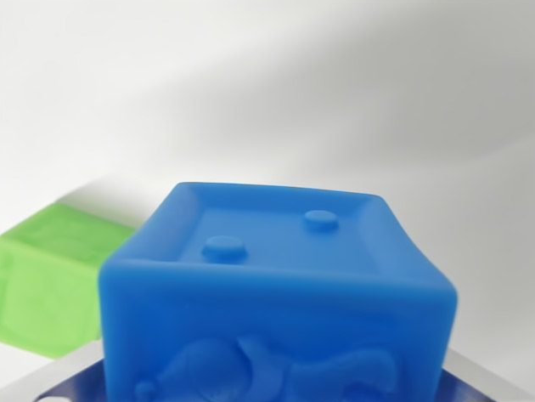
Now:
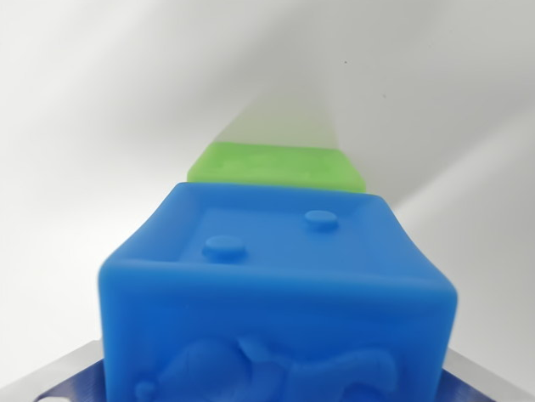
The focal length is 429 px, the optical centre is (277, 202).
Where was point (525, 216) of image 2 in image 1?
hidden
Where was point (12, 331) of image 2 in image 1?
out of view
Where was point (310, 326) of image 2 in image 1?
moved
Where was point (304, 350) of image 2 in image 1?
moved
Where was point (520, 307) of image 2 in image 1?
hidden
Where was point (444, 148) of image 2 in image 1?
hidden
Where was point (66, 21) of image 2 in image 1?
out of view
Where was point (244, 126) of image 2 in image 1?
[79, 198]
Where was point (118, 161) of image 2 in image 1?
out of view
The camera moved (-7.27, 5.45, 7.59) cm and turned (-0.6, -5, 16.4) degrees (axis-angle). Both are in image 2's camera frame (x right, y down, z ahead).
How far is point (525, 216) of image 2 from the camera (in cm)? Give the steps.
Match in image 1: hidden, so can't triangulate
Estimated depth ~ 18.5 cm
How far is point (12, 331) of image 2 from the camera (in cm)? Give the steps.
Match in image 1: out of view, so can't triangulate
Estimated depth ~ 20.4 cm
